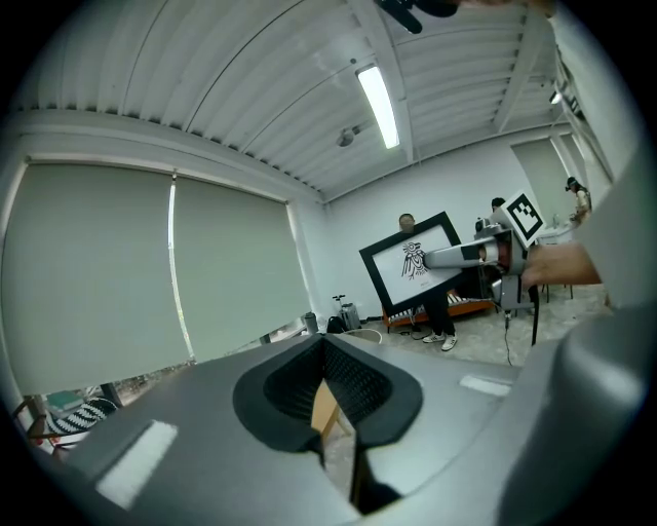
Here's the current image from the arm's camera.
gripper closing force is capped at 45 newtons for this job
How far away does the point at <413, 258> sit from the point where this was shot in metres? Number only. 0.22
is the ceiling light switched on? yes, it's glowing
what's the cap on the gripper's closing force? 45 newtons
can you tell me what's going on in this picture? a wide fisheye view from a gripper shows a white room where someone stands holding up a black-framed picture, with other people off to the right.
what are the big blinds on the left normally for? they cover windows to block out light and give privacy.
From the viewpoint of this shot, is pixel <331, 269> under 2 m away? no
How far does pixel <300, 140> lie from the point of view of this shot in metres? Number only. 1.74
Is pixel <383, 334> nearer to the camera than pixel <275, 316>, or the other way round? pixel <275, 316>
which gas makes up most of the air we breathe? nitrogen
